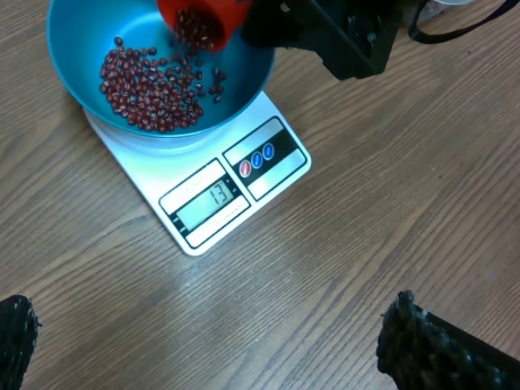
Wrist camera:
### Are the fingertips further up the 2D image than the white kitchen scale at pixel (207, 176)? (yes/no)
no

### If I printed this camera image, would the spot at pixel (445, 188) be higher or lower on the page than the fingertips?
higher

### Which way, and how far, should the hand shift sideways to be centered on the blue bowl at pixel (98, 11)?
left 97 millimetres

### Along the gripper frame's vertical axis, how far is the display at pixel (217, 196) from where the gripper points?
down 81 millimetres

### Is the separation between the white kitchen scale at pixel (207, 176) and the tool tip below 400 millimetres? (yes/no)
yes

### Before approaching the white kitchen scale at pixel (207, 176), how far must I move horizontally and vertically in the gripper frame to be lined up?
left 7 millimetres, down 65 millimetres

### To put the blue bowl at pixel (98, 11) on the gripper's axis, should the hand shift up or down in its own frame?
up

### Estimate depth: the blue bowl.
304 millimetres

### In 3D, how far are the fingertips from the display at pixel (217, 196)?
238 millimetres

